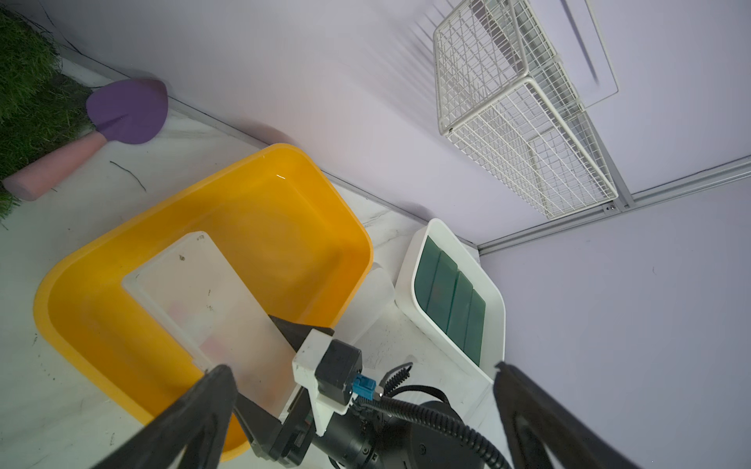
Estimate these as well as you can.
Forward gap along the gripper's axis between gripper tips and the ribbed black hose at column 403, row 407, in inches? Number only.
2.0
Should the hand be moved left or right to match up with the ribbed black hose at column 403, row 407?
right
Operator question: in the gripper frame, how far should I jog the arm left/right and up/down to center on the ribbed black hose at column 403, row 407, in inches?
0.9 right, 3.9 down
